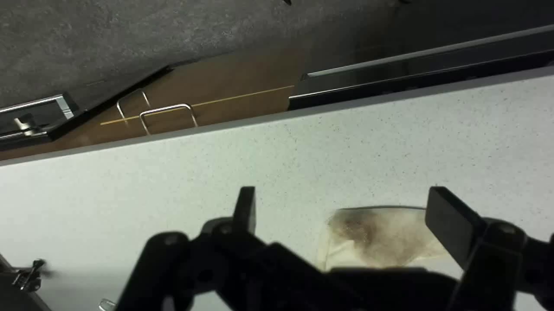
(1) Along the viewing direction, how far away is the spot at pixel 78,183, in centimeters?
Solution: approx. 53.5 centimeters
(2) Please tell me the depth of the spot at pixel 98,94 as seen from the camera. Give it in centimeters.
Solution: approx. 95.4 centimeters
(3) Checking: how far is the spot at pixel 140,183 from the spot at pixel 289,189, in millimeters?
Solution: approx. 241 millimeters
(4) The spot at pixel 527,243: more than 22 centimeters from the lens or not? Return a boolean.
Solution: false
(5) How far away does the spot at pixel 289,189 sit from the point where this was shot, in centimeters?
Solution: approx. 46.0 centimeters
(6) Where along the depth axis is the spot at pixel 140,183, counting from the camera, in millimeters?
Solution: approx. 507 millimeters
